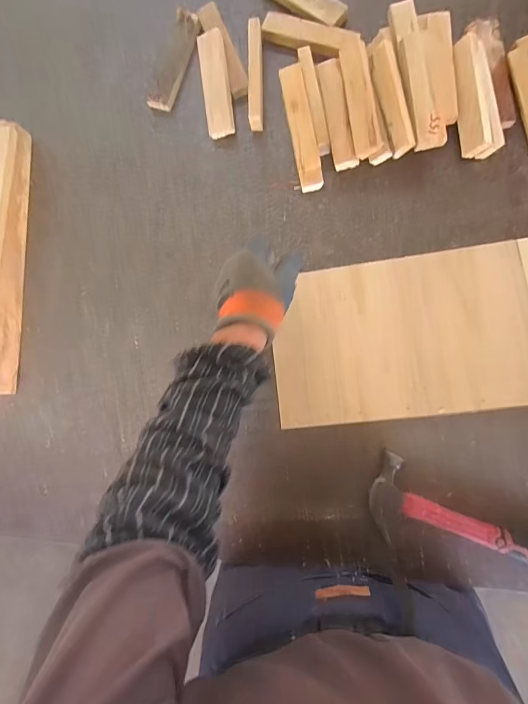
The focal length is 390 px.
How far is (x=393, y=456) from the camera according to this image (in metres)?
0.54

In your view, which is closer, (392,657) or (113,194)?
(392,657)

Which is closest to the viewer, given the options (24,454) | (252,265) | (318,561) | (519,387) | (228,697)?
(228,697)

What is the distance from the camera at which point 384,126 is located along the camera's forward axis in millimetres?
550

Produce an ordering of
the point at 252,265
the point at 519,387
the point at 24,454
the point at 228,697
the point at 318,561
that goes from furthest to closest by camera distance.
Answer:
the point at 24,454 → the point at 318,561 → the point at 519,387 → the point at 252,265 → the point at 228,697

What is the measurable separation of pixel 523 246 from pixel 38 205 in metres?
0.77

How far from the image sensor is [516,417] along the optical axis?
0.54 m

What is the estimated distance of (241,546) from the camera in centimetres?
59.8

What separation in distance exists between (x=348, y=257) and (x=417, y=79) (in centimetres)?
25.4

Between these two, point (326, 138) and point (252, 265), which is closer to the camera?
point (252, 265)

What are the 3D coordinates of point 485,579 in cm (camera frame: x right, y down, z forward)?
(31.9, 32.7, 55.5)

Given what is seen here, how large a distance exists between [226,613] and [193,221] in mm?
562

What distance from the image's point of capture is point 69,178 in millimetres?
652

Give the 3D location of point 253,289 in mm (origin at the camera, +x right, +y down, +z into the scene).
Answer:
(-12, -70, 431)

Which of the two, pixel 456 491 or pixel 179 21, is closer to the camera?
pixel 456 491

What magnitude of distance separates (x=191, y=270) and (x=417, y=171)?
37.4cm

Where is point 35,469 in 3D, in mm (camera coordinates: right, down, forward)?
(-379, 196, 641)

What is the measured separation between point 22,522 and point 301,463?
1.615 ft

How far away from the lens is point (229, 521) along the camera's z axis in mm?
599

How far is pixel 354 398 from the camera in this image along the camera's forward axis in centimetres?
55.0

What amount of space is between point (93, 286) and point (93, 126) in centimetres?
27.2

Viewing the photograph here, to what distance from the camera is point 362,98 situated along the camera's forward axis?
541mm

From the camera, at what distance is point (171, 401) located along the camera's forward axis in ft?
1.23
